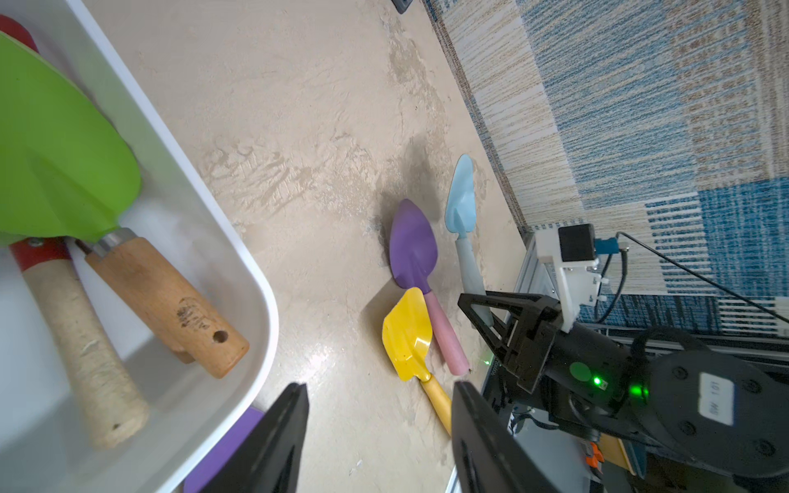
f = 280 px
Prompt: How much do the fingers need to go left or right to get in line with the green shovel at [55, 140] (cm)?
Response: left 16.5cm

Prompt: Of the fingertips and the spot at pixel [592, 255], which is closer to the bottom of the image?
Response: the fingertips

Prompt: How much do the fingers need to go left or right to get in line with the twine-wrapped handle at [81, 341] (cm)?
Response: left 14.3cm

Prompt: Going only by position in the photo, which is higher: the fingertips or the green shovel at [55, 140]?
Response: the green shovel at [55, 140]

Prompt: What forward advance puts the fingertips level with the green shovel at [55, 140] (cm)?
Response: 8.3cm

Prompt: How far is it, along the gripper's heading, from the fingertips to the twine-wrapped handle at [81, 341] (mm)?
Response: 34mm

